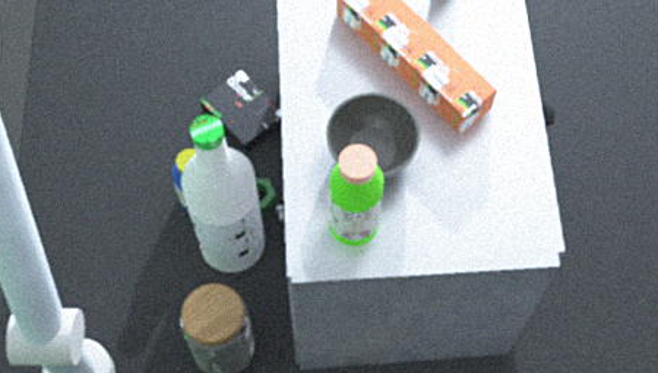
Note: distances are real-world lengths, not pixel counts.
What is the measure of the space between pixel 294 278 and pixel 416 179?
0.487 ft

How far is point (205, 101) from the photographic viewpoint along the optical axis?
4.280 ft

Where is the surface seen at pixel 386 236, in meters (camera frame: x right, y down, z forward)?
(0.053, 0.046, 0.930)

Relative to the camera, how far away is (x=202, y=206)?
3.511 ft

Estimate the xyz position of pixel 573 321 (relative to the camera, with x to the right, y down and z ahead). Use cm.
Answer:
(29.7, 16.4, 121.4)

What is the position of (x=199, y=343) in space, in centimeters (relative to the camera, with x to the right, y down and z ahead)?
(-13.2, 16.1, 107.3)

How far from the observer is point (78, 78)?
135.1cm

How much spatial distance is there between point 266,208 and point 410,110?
370mm

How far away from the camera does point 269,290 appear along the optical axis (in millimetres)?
1232

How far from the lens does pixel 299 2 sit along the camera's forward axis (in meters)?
1.035

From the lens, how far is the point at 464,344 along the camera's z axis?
3.755 ft

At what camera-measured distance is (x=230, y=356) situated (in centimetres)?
111.5

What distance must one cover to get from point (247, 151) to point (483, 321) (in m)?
0.401

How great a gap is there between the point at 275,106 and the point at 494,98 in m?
0.407

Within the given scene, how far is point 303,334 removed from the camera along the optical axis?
1.062m

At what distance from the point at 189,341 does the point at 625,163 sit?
606 millimetres

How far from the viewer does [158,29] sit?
4.536ft
